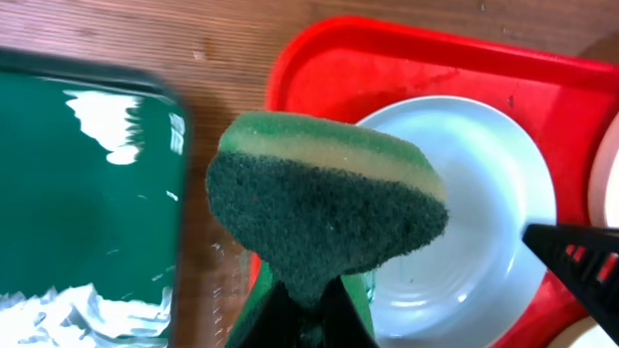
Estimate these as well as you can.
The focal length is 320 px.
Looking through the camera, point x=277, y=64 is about 17 cm away.
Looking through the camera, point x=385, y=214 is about 7 cm away.
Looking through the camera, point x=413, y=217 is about 7 cm away.
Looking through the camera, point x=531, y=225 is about 22 cm away.
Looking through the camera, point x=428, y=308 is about 23 cm away.
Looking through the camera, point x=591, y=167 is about 24 cm away.
